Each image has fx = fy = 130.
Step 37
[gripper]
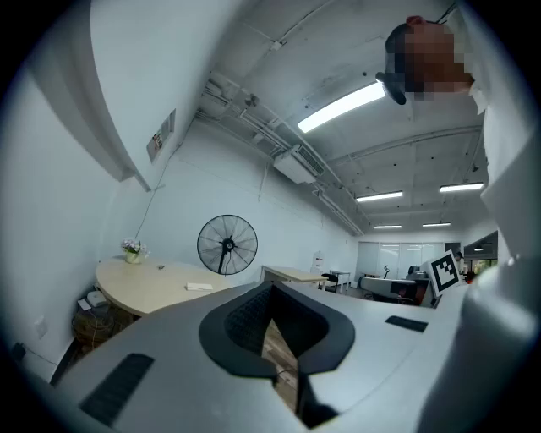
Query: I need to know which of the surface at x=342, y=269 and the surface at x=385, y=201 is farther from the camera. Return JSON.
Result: {"answer": "surface at x=342, y=269"}
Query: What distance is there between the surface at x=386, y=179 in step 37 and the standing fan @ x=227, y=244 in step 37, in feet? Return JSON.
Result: {"answer_ft": 15.0}
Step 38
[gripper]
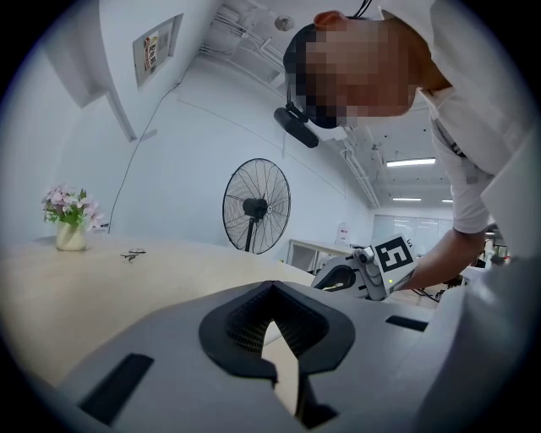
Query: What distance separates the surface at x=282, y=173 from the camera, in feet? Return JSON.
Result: {"answer_ft": 3.7}
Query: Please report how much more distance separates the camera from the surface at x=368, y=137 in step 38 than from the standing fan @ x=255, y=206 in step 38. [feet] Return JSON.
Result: {"answer_ft": 5.1}
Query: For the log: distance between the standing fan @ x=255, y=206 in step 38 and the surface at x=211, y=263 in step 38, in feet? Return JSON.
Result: {"answer_ft": 2.2}
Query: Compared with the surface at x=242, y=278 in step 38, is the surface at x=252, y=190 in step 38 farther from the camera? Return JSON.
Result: {"answer": true}
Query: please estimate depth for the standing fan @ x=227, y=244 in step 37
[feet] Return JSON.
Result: {"answer_ft": 5.3}
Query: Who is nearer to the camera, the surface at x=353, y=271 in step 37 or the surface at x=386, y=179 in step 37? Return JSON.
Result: {"answer": "surface at x=386, y=179 in step 37"}
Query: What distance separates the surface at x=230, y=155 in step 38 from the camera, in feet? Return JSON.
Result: {"answer_ft": 5.0}
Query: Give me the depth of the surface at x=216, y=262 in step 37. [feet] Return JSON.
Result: {"answer_ft": 5.1}
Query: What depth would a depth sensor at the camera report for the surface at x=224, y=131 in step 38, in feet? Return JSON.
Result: {"answer_ft": 4.7}
